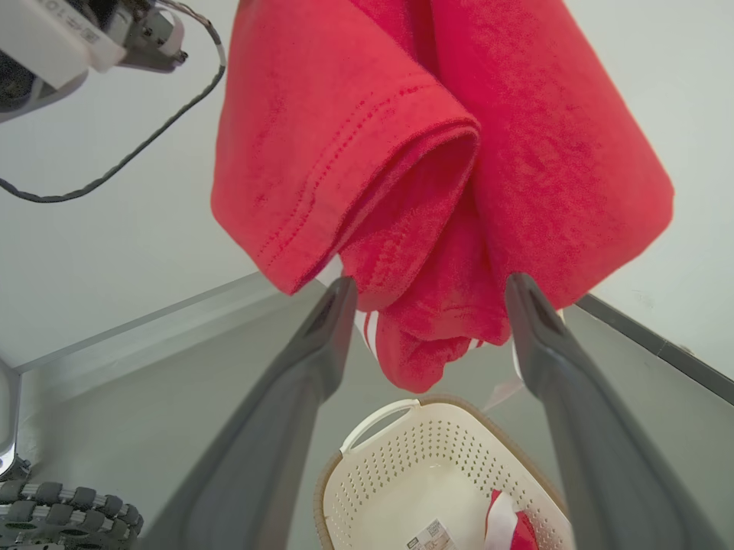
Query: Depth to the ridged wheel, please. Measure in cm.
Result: 40.0 cm.
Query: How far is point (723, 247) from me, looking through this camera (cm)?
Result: 50.9 cm.
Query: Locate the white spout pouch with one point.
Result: I can't see the white spout pouch here.
